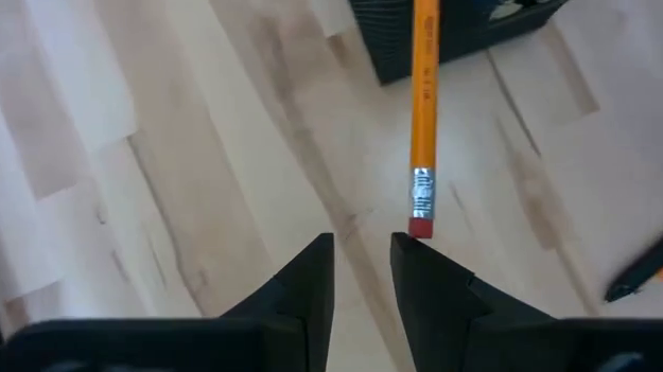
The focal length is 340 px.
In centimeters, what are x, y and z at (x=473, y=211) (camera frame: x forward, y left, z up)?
(20.9, -8.7, -1.6)

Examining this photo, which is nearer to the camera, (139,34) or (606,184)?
(606,184)

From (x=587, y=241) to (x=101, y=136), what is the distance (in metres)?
0.315

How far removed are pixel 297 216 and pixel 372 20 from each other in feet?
0.427

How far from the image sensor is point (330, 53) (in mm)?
220

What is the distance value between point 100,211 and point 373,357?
201 millimetres

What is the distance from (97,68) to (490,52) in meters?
0.258

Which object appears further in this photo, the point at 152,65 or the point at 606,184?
the point at 152,65

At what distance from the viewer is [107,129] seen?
228 mm

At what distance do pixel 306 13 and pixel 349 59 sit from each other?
0.139 ft

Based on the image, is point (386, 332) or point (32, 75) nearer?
point (386, 332)

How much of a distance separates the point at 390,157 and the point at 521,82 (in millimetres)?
92

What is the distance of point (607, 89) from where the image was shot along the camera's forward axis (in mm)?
206

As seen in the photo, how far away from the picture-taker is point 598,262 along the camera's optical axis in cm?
20.2

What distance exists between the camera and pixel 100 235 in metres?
0.225

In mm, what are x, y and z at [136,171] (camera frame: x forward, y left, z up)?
(225, 129, 10)

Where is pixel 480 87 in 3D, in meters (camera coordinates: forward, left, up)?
(0.212, -0.092, 0.061)

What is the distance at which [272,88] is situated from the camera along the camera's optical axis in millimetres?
221

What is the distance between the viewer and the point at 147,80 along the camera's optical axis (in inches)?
8.97

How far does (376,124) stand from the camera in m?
0.216

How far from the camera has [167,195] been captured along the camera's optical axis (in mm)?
223
